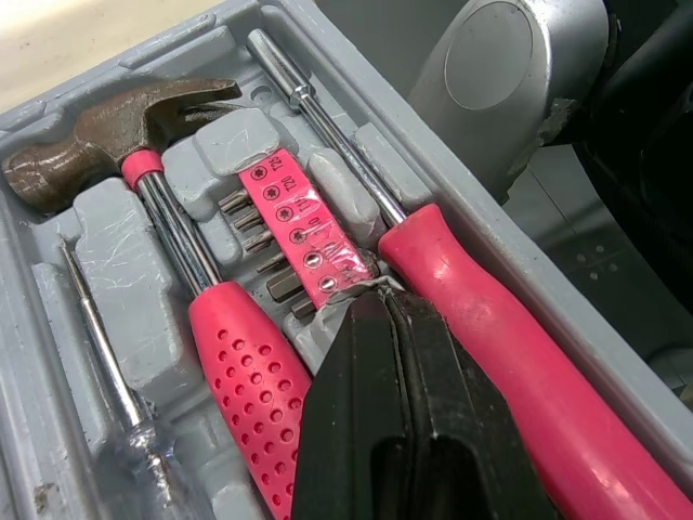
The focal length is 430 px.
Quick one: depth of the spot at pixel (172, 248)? 11.0 cm
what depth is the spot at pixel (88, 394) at 9.3 cm
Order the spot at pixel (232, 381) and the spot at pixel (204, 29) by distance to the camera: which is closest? the spot at pixel (232, 381)
